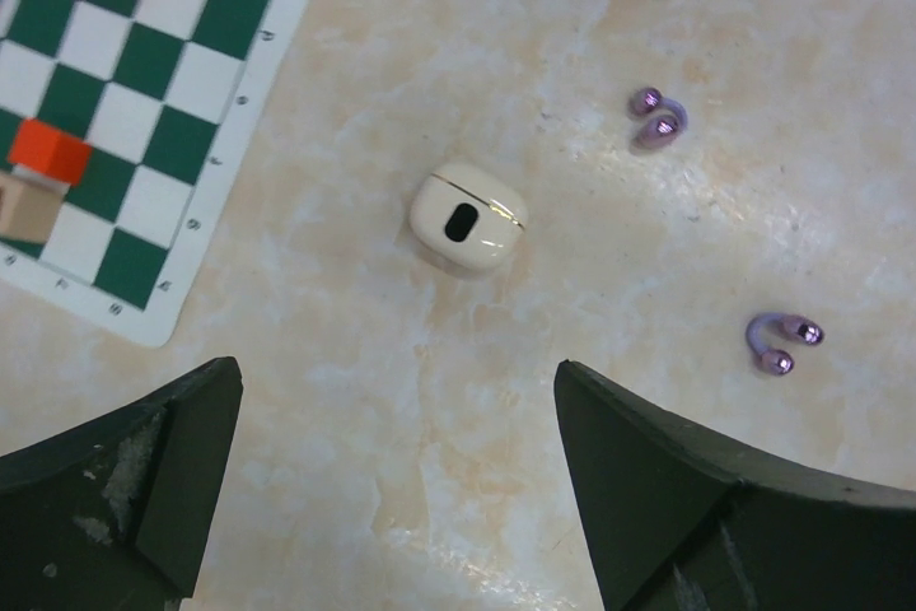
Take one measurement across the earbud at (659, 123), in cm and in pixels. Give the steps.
Actual size ~ 2.9 cm
Edges: (653, 87), (664, 145)
Apparent size = sqrt((664 - 653)**2 + (145 - 87)**2) = 59 px
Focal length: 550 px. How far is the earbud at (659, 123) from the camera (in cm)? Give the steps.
Distance from the camera = focal length * actual size / apparent size = 550 * 2.9 / 59 = 27.0 cm
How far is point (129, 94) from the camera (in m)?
0.310
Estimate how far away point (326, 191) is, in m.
0.294
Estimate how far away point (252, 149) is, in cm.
30.0
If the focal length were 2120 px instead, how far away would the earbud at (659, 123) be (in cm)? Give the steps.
Distance from the camera = focal length * actual size / apparent size = 2120 * 2.9 / 59 = 104.2 cm
